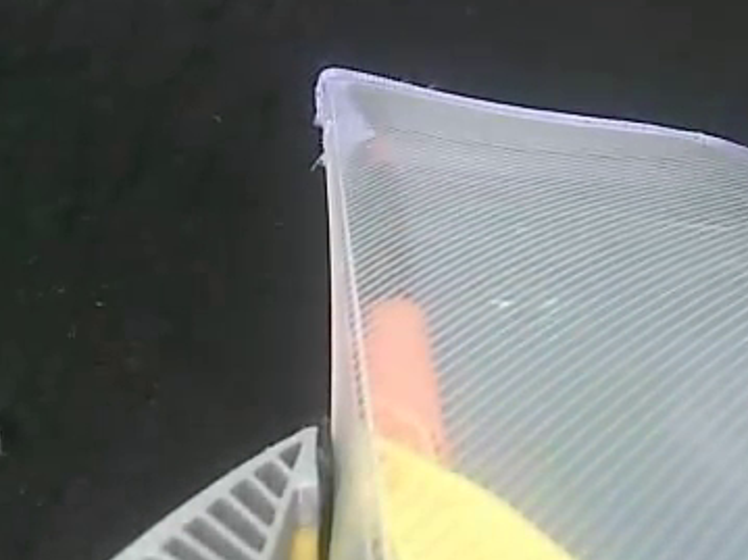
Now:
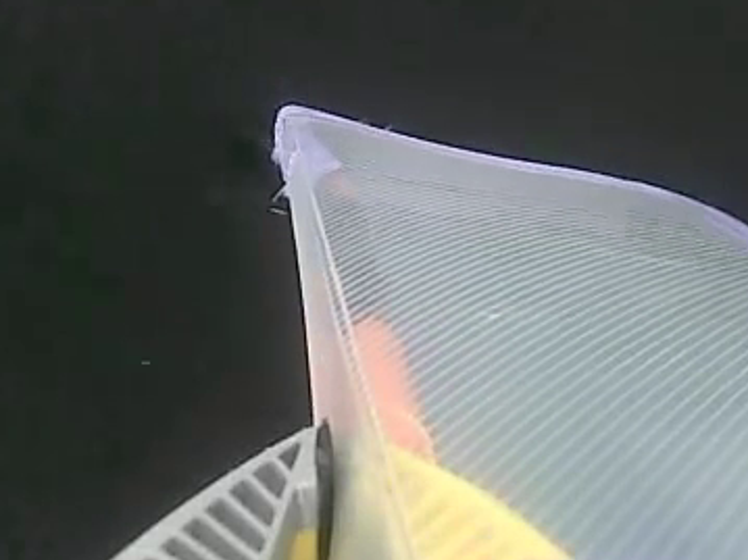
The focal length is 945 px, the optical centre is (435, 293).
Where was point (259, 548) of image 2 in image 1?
on the gripper
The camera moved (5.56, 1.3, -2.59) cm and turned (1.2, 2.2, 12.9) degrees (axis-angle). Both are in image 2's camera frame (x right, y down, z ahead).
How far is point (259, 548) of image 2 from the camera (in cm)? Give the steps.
In image 1: it moves with the camera, so can't triangulate
Depth ≈ 10.2 cm
